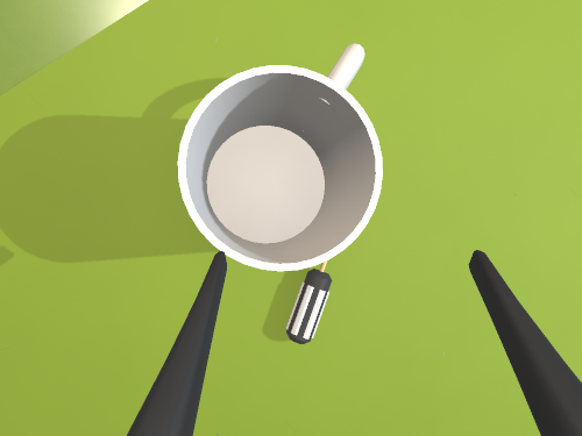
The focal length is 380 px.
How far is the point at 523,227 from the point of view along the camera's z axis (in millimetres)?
268

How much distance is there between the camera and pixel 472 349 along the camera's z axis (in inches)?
10.42

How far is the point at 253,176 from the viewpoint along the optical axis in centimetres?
23.8

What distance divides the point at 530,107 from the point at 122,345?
0.315 m

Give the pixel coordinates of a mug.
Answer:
(282,165)

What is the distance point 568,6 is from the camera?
0.270 m

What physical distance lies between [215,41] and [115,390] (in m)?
0.225

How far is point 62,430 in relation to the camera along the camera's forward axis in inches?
9.05

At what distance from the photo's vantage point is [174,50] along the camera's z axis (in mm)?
234

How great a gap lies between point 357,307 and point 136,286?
14.2 centimetres

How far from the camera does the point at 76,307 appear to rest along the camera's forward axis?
229 mm

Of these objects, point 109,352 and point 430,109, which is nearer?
point 109,352

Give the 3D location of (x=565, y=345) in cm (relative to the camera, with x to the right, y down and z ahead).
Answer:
(19.7, 9.2, 27.4)

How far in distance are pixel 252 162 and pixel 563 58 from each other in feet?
0.773

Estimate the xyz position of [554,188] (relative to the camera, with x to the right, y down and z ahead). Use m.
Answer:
(0.188, -0.021, 0.271)

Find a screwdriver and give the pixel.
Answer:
[309, 306]

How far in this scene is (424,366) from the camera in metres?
0.260
